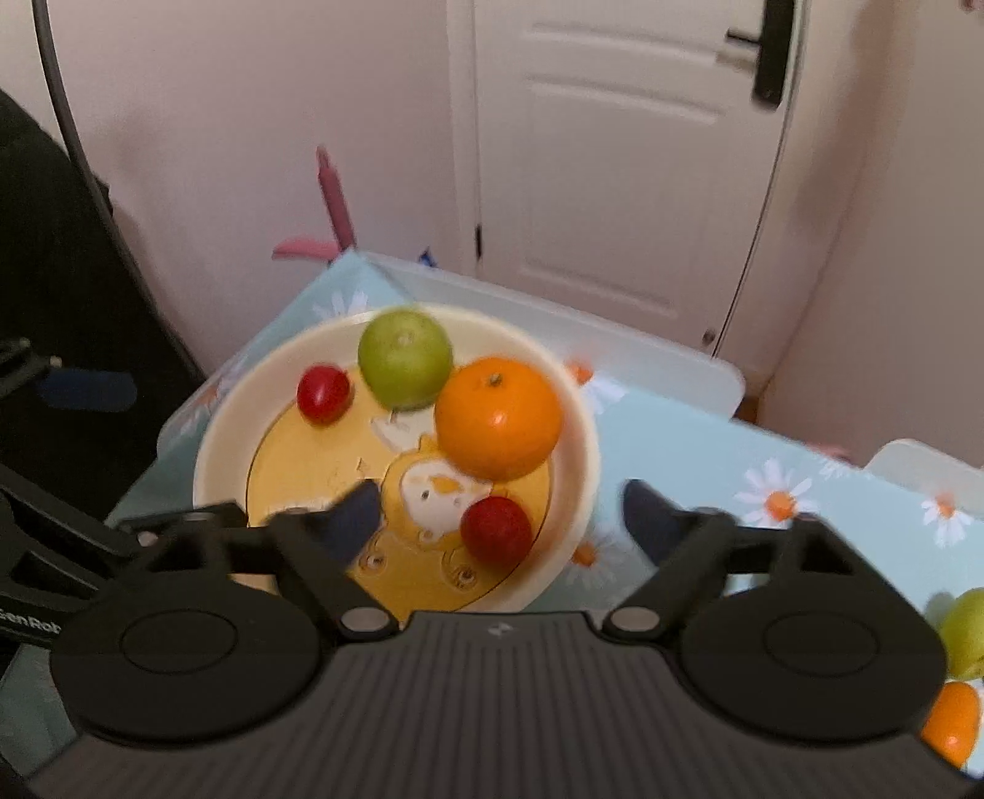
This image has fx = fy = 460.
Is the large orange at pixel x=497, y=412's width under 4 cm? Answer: No.
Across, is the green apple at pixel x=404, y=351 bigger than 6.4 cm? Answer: No.
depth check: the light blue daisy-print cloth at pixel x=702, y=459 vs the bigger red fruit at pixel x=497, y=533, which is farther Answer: light blue daisy-print cloth
